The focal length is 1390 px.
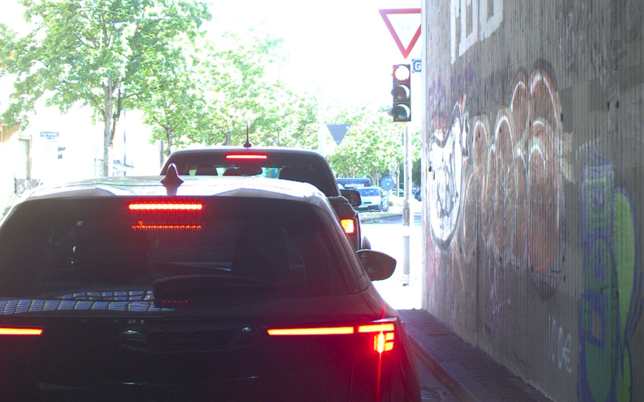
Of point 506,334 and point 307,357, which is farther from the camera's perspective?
point 506,334

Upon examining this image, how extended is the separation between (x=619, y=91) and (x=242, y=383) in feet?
12.5

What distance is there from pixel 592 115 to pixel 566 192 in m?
0.89

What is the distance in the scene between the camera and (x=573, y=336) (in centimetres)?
868

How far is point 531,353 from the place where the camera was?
1002cm

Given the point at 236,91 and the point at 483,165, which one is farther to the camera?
the point at 236,91

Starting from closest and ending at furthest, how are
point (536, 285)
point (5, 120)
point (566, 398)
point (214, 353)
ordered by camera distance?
point (214, 353)
point (566, 398)
point (536, 285)
point (5, 120)

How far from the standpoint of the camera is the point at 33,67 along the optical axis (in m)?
58.9

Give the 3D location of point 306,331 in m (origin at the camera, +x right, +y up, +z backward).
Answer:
(-0.05, -0.40, -4.33)

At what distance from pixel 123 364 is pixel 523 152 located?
6.49 m

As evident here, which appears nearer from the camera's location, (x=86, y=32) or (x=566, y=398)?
(x=566, y=398)

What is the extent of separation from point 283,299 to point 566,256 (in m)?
4.81

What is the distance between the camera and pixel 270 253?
4697 millimetres

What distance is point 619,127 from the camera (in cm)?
751

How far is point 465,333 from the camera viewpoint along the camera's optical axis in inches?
524

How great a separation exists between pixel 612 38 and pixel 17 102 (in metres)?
58.7

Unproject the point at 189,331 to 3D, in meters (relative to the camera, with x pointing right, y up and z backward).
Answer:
(-0.41, -0.40, -4.30)

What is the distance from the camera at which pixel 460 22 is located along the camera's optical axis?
13.6m

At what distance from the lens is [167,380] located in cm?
431

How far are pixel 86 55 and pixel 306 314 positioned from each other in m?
50.9

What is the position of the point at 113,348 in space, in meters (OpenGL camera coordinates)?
(-0.64, -0.45, -4.25)

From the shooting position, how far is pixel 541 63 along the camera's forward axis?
382 inches

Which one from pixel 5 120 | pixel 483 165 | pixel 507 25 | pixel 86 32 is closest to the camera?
pixel 507 25
